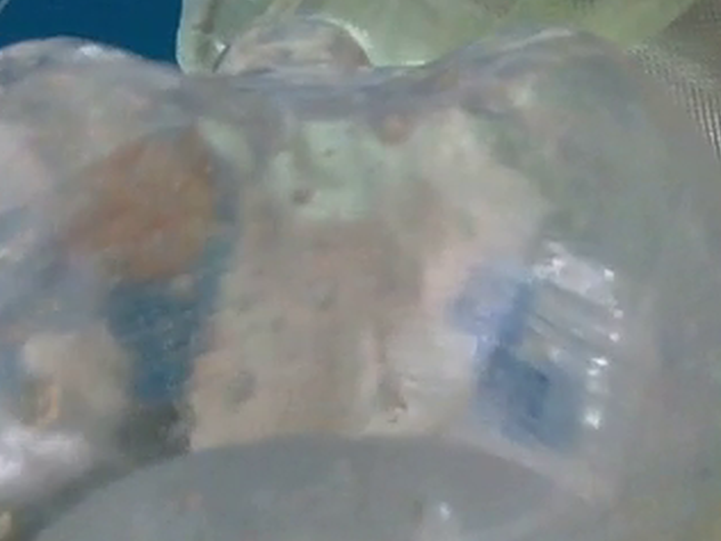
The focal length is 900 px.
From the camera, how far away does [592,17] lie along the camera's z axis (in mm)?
329

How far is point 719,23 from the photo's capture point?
0.361 m

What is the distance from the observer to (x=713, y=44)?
1.194 feet

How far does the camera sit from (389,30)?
325 mm

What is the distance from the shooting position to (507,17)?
32.1 cm

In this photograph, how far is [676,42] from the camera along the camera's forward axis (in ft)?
1.174
